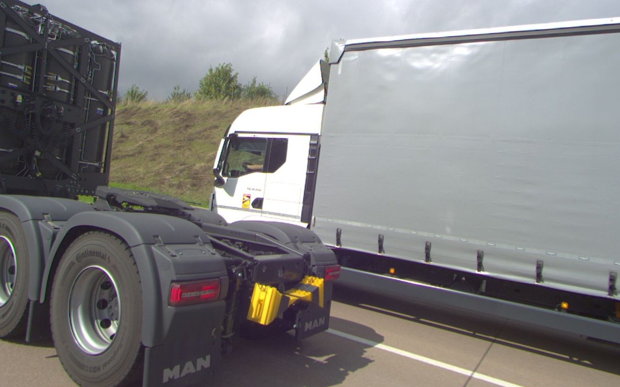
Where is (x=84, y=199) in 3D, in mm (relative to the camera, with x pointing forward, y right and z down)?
(5271, -2748, 74)

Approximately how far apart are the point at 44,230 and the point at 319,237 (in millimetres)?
2319

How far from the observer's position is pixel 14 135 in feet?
16.0

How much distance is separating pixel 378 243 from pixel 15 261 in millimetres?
3311

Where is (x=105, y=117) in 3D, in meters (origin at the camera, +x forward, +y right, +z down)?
(5.42, -2.56, -0.92)

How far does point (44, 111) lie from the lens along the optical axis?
16.0 feet

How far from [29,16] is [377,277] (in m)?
4.62

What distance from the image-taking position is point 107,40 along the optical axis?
5458 millimetres

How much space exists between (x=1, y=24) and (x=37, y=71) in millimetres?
528

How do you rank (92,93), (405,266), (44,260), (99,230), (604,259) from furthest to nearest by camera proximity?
1. (92,93)
2. (604,259)
3. (405,266)
4. (44,260)
5. (99,230)

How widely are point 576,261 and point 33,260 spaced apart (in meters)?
5.46

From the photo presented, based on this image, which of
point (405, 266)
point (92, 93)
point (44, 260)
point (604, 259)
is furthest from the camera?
point (92, 93)

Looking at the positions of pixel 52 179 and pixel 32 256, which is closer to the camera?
pixel 32 256

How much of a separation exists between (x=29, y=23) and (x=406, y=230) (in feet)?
17.1

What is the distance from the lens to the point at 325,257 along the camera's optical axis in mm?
3833

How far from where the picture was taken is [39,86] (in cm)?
473

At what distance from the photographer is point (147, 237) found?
3134mm

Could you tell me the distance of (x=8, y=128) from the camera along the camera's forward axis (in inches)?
177

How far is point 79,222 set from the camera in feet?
10.0

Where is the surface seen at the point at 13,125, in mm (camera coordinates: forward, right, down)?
(4575, -3159, -695)

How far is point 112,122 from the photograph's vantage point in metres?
5.56

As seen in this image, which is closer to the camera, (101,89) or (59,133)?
(59,133)

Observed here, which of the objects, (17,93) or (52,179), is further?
(52,179)
